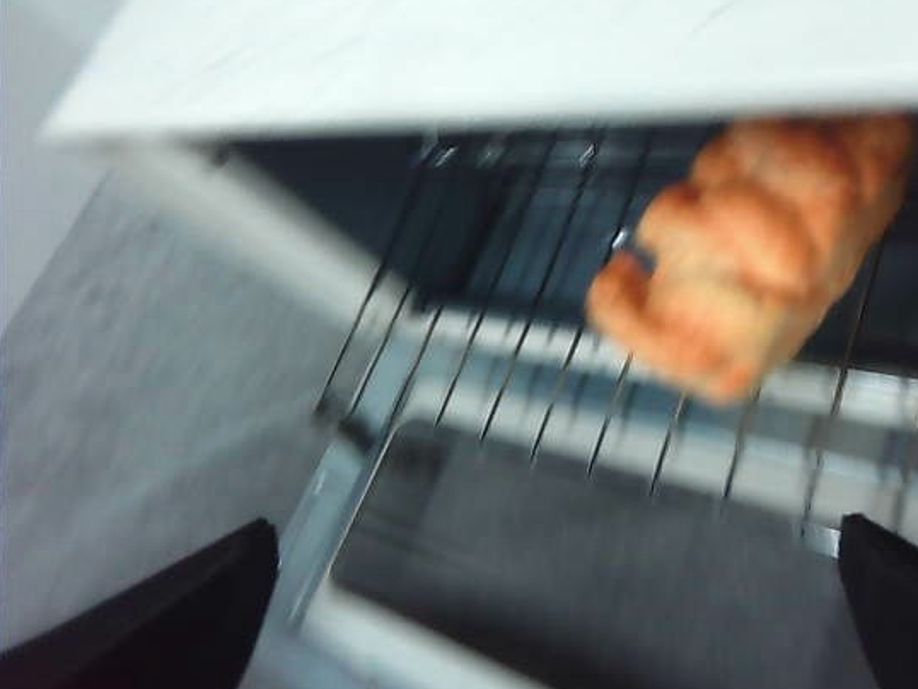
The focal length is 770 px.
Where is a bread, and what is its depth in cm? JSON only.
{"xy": [756, 241], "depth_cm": 19.8}
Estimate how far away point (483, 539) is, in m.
0.349
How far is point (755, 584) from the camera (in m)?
0.284
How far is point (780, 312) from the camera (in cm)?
20.3
